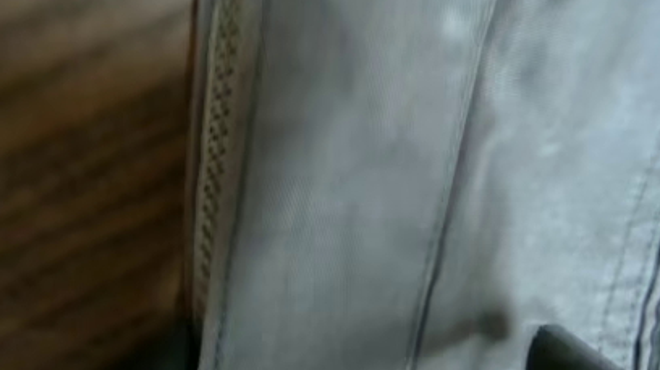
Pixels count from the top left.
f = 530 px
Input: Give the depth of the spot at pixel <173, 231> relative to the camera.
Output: about 101 mm
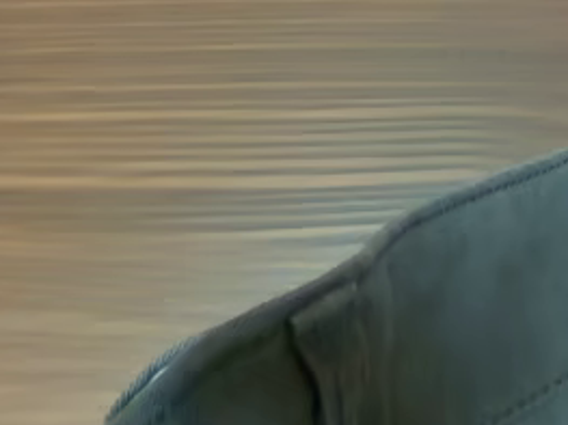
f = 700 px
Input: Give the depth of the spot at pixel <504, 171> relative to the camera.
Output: about 199 mm
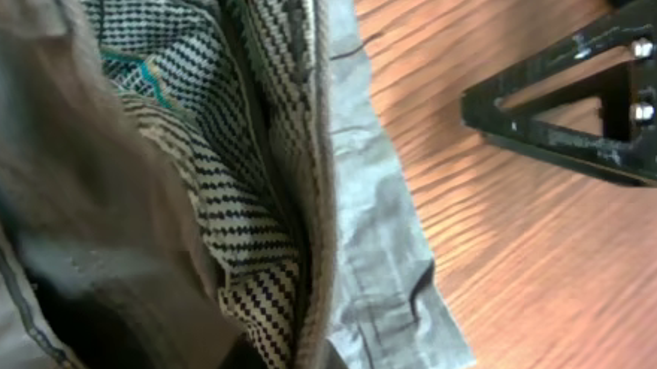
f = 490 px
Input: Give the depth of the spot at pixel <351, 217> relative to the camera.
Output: about 266 mm
